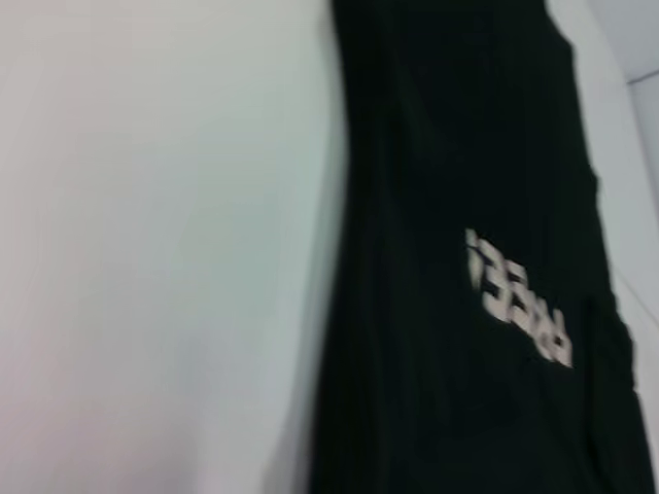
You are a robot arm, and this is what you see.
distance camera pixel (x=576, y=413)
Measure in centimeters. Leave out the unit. 48.4
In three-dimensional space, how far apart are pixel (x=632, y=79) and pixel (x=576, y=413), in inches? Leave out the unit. 38.1
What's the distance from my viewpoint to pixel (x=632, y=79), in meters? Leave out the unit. 1.231
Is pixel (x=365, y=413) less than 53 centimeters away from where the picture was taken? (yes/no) Yes.
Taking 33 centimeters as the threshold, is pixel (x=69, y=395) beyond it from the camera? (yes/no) No.
